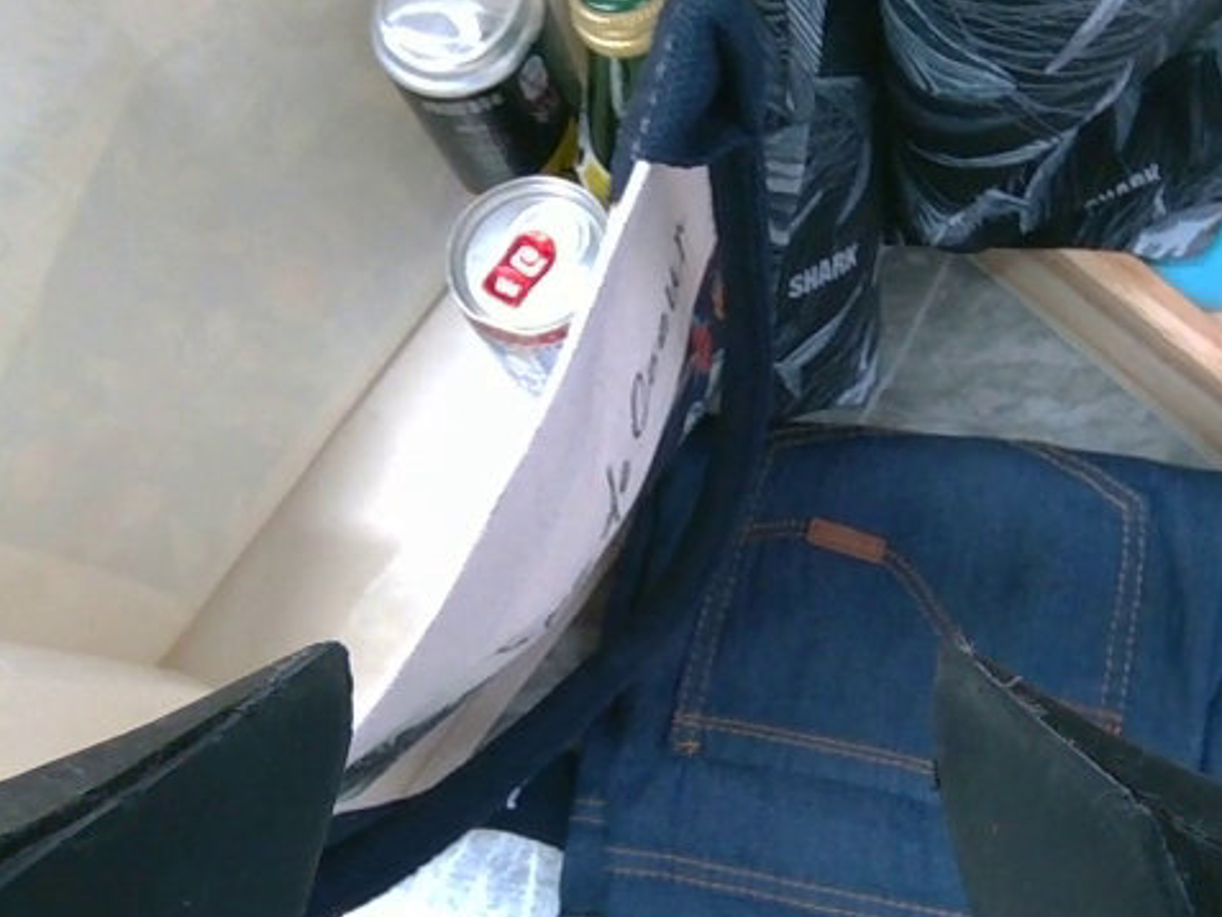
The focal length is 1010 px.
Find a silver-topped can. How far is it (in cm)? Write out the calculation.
Location: (523, 252)
Endpoints: (486, 338), (555, 181)
Size in the image = sqrt((555 - 486)^2 + (338 - 181)^2) = 171 px
True size: about 5.2 cm
Depth = focal length * true size / size in the image = 1010 * 5.2 / 171 = 30.7 cm
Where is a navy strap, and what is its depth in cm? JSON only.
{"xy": [705, 73], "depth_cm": 17.2}
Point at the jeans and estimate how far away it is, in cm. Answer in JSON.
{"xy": [757, 841], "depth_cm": 35.9}
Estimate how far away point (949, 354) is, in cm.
41.9
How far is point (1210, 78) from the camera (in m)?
0.34
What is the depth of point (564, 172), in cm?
36.3
